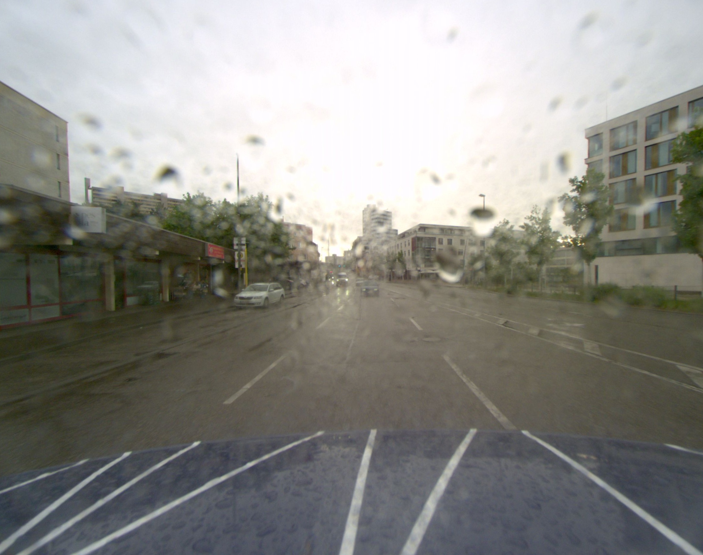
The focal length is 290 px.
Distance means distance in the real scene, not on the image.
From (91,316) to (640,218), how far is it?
48199 millimetres

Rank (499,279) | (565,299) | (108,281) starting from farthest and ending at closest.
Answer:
(499,279) > (565,299) > (108,281)

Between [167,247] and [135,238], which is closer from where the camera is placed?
[135,238]

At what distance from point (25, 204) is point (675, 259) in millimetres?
47427

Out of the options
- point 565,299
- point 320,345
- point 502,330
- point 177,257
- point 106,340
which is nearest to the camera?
point 320,345

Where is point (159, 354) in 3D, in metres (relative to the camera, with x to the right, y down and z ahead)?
(-4.73, 1.92, 7.76)

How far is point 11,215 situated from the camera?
8.29 metres

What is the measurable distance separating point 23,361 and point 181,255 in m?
12.7

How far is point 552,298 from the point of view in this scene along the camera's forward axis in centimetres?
1744

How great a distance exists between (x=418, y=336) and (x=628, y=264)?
128 feet

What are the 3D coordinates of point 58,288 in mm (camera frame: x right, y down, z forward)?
(-11189, 462, 12351)

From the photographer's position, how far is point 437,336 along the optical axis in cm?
818

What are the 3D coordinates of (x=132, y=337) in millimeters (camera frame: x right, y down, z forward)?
(-6737, 1877, 9767)

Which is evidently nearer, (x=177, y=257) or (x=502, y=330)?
(x=502, y=330)

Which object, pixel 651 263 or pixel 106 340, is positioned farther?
pixel 651 263

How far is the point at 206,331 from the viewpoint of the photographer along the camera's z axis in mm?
10698

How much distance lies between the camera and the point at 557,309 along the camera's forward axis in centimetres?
1290

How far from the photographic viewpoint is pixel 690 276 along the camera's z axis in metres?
27.5

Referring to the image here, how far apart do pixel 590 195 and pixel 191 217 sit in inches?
1361

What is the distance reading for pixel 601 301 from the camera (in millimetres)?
14327

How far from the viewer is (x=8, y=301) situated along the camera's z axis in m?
10.5

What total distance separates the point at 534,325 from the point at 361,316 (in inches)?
273

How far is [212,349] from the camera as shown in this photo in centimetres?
814
